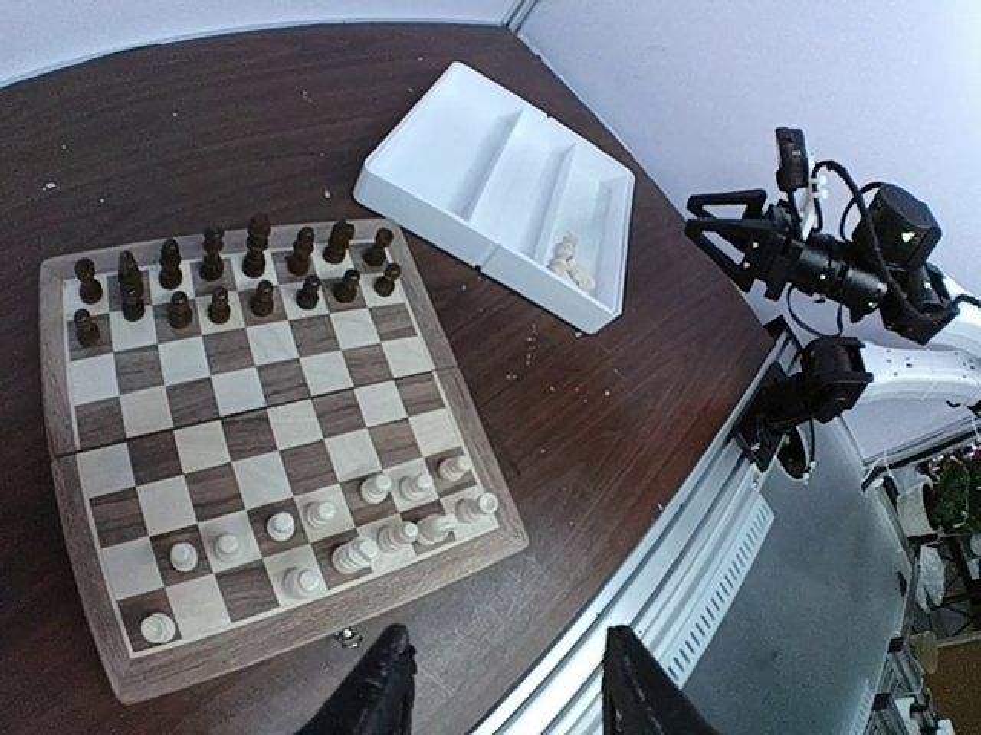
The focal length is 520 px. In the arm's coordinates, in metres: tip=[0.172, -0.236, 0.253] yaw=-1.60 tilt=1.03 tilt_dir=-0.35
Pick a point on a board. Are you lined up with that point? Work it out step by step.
Board: at (203, 429)
Spot straight below the gripper: (322, 639)
Error right in the image ≈ -0.095 m
Error up in the image ≈ 0.109 m
Image right, in the arm's axes = (cos(yaw), sin(yaw)) = (cos(-1.60), sin(-1.60)) = (-0.029, -1.000)
Image up, in the arm's axes = (-sin(yaw), cos(yaw)) = (1.000, -0.029)
Move = error right · image right + error up · image up = -0.095 · (-0.029, -1.000) + 0.109 · (1.000, -0.029) = (0.112, 0.092) m
Target = tip + move = (0.172, -0.236) + (0.112, 0.092) = (0.284, -0.144) m
Distance to move = √(0.112² + 0.092²) = 0.145 m
Lined up (within 0.02 m)? 0.145 ≥ 0.02, so no
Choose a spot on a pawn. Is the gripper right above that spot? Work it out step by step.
Pawn: at (387, 282)
Spot straight below the gripper: (322, 639)
Error right in the image ≈ 0.003 m
Error up in the image ≈ 0.249 m
Image right, in the arm's axes = (cos(yaw), sin(yaw)) = (cos(-1.60), sin(-1.60)) = (-0.029, -1.000)
Image up, in the arm's axes = (-sin(yaw), cos(yaw)) = (1.000, -0.029)
Move = error right · image right + error up · image up = 0.003 · (-0.029, -1.000) + 0.249 · (1.000, -0.029) = (0.249, -0.010) m
Target = tip + move = (0.172, -0.236) + (0.249, -0.010) = (0.421, -0.246) m
Distance to move = √(0.249² + (-0.010)²) = 0.249 m
Lined up (within 0.02 m)? 0.249 ≥ 0.02, so no
